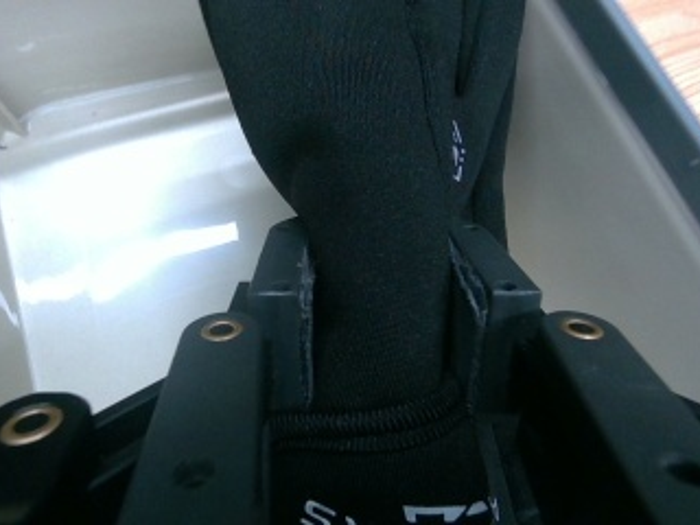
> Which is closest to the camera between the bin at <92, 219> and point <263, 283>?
point <263, 283>
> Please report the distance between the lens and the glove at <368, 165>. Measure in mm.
88
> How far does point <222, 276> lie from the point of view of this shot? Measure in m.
0.173
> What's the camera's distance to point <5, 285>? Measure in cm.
16.0
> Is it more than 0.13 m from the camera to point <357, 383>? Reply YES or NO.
NO
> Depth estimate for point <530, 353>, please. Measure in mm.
76
